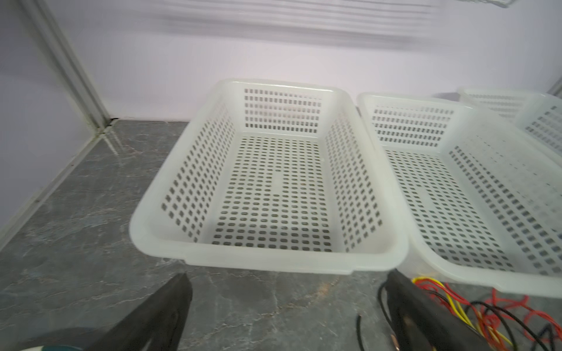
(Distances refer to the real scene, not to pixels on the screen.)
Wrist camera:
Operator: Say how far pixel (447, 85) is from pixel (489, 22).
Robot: 128 millimeters
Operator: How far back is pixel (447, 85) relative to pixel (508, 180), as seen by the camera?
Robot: 188 millimeters
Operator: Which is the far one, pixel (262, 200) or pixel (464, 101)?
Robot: pixel (464, 101)
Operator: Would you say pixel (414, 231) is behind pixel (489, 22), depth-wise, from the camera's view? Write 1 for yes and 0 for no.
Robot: 0
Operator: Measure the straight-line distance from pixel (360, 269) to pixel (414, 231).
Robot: 72 millimeters
